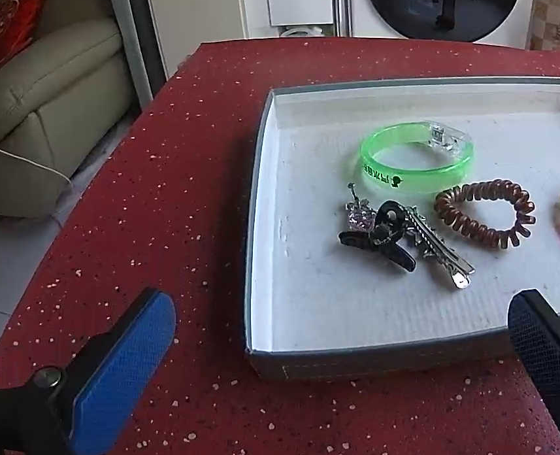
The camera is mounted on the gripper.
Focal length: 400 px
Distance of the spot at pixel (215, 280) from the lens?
Around 22.9 centimeters
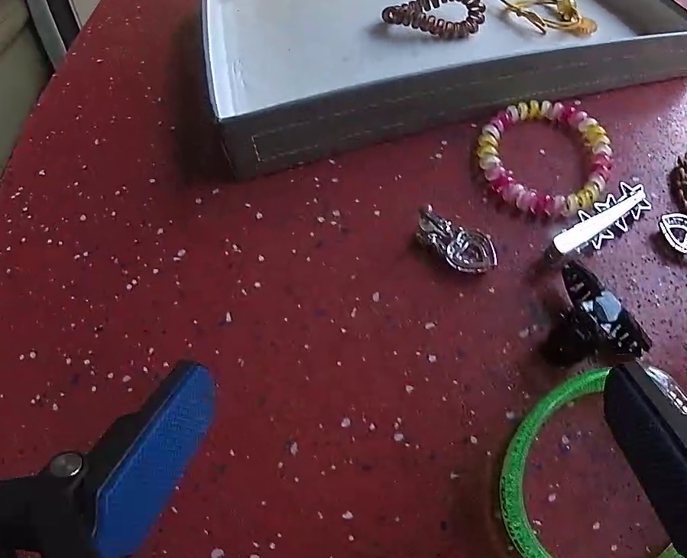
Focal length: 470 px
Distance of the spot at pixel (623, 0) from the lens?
Around 25.7 centimeters
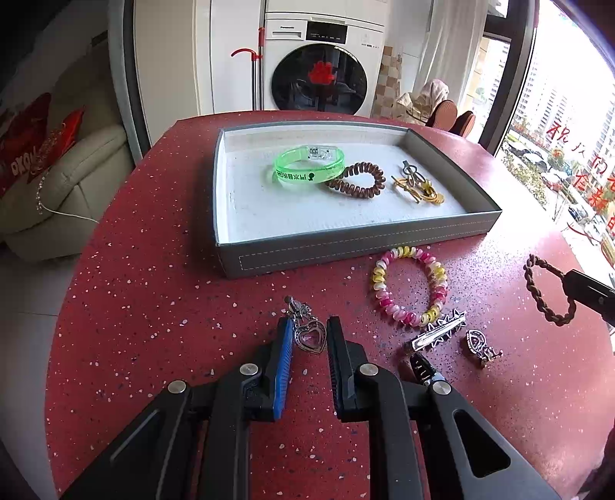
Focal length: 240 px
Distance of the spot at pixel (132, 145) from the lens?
Around 76.7 centimeters
